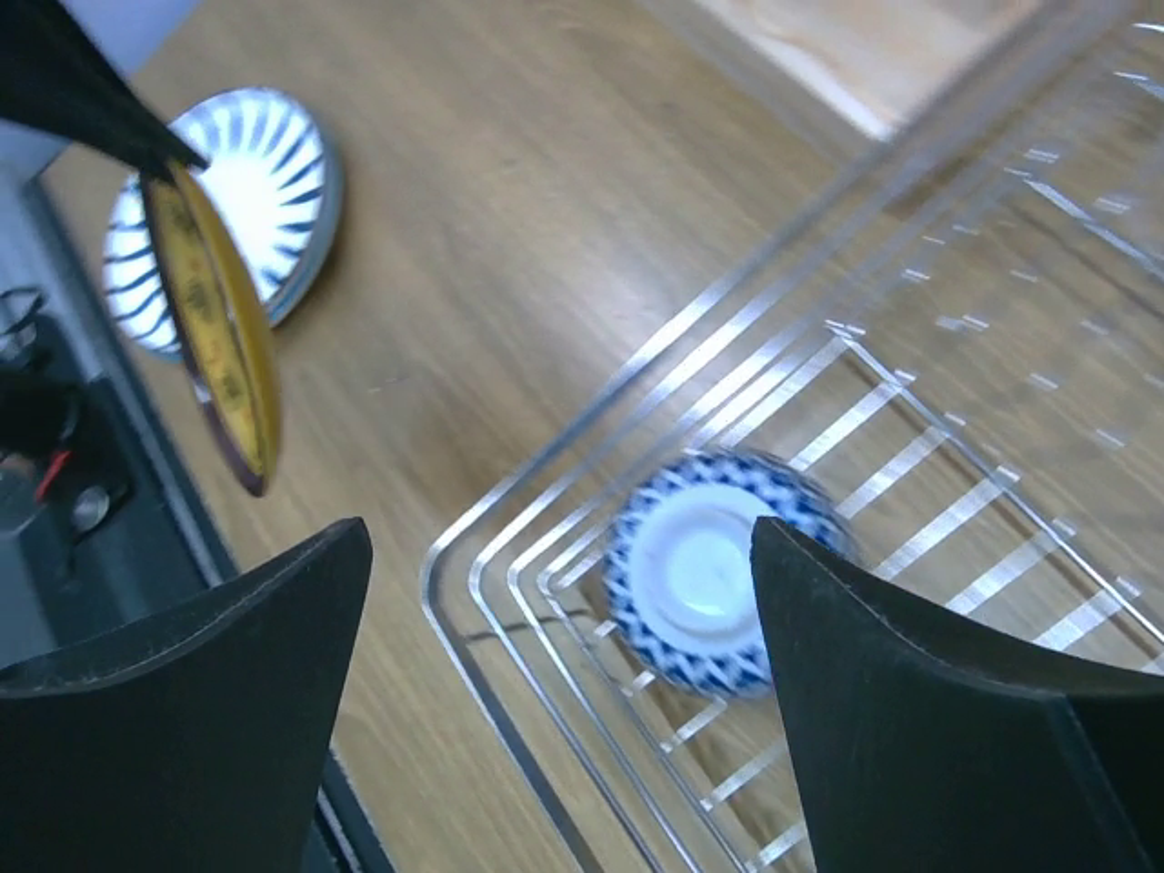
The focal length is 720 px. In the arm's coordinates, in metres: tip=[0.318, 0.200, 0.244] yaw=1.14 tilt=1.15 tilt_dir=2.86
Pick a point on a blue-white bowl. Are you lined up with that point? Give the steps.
Blue-white bowl: pixel (681, 595)
Where the gripper would land if lowered vertically: (689, 578)
Offset right in the picture ≈ -0.005 m
Offset up in the picture ≈ -0.007 m
Picture right, in the arm's axes = (cos(yaw), sin(yaw)) = (cos(1.14), sin(1.14)) = (0.418, 0.909)
Picture up, in the arm's axes = (-sin(yaw), cos(yaw)) = (-0.909, 0.418)
Move = offset right × picture right + offset up × picture up = -0.005 × (0.418, 0.909) + (-0.007) × (-0.909, 0.418) = (0.004, -0.007) m
New position = tip + move = (0.318, 0.200) + (0.004, -0.007) = (0.322, 0.193) m
Length of the move = √(0.004² + (-0.007)²) = 0.008 m
Lined up (within 0.02 m)? 0.008 < 0.02, so yes
